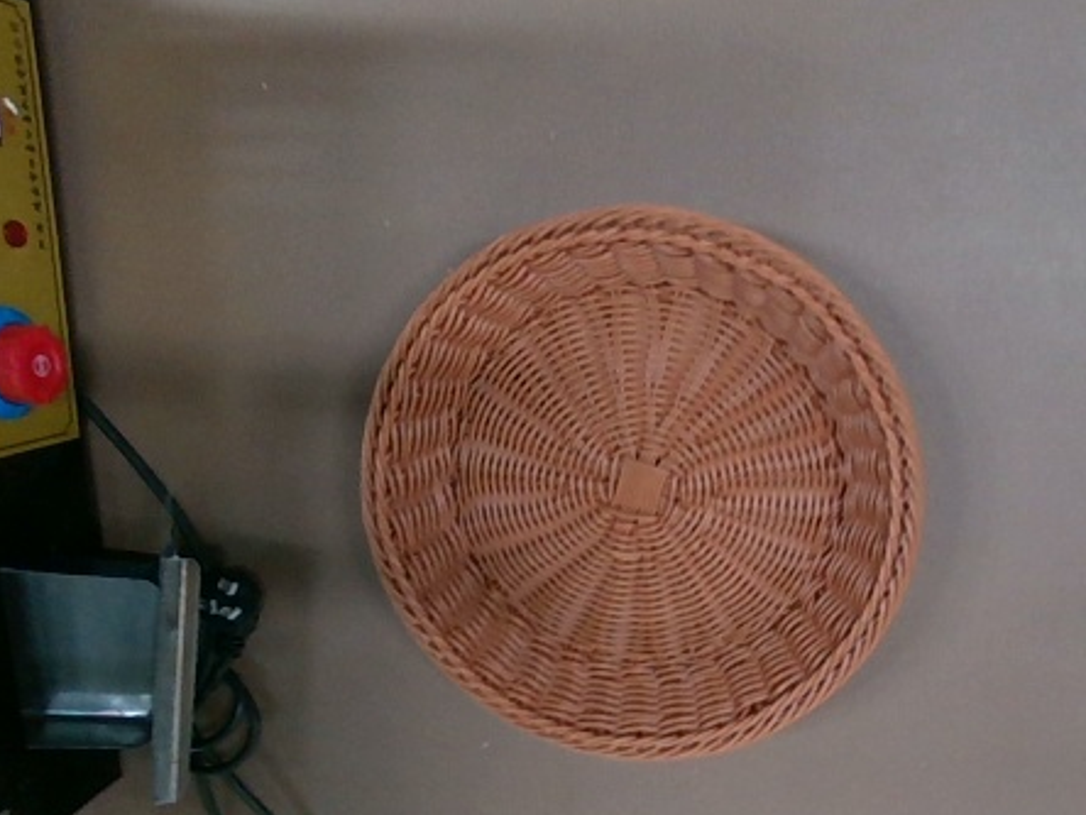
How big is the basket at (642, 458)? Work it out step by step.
Actual size ≈ 29.3 cm
Opposite edges: (363, 483), (920, 483)
Apparent size = 920 − 363 = 557 px
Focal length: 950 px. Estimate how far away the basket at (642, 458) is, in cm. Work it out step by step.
Depth = focal length × actual size / apparent size = 950 × 29.3 / 557 = 50.0 cm
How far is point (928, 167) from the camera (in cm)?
48.5
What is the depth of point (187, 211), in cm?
53.1
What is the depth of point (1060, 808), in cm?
57.0
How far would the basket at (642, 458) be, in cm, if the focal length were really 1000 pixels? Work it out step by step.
Depth = focal length × actual size / apparent size = 1000 × 29.3 / 557 = 52.6 cm
